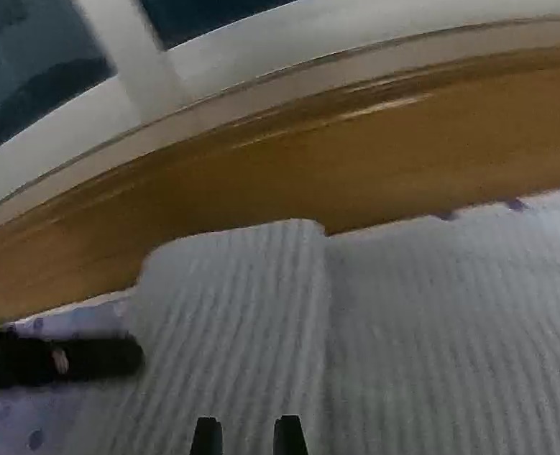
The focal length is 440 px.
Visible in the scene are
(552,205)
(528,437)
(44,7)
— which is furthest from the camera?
(44,7)

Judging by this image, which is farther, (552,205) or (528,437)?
(552,205)

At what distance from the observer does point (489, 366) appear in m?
0.15

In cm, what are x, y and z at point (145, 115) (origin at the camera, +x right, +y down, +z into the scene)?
(-10.1, -9.0, 32.6)

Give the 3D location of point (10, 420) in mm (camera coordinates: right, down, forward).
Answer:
(-168, 115, 218)

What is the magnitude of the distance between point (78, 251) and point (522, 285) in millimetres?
261

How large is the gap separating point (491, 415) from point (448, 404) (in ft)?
0.06

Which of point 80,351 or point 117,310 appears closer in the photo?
point 80,351

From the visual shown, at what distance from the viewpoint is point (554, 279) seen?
0.17m

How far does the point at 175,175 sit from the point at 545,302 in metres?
0.20

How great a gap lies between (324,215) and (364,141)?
0.158 ft

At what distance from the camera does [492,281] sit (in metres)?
0.18

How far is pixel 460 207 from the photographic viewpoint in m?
0.23

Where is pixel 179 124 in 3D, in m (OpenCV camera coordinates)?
(-0.072, -0.078, 0.317)

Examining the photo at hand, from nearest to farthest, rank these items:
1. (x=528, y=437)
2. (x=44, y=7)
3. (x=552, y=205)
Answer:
1. (x=528, y=437)
2. (x=552, y=205)
3. (x=44, y=7)

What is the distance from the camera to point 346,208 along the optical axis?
0.24 m

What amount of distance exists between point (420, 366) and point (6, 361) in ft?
0.49

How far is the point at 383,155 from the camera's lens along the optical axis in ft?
0.75

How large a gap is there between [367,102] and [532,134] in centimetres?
9.3

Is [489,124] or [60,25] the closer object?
[489,124]

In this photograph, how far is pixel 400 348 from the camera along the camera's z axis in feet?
0.56

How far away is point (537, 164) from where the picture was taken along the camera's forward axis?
0.713 feet

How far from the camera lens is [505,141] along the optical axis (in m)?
0.21
